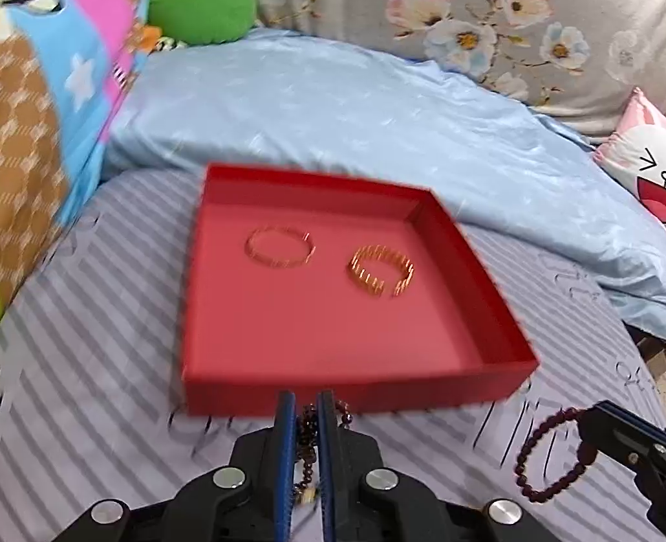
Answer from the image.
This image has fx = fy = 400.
The spot at column 97, row 250 closer than 9.3 inches to the lens? (Y/N)

N.

Can you tell if the spot at column 382, row 522 is more than 2 inches away from the camera? (Y/N)

Y.

Compute the depth of the spot at column 392, row 496 in camera coordinates. (in inches)

2.5 inches.

The spot at column 411, row 28 is how far from the camera (inches)?

39.5 inches.

How far from the camera would you say the spot at column 583, row 417 is (inches)?

6.2 inches.

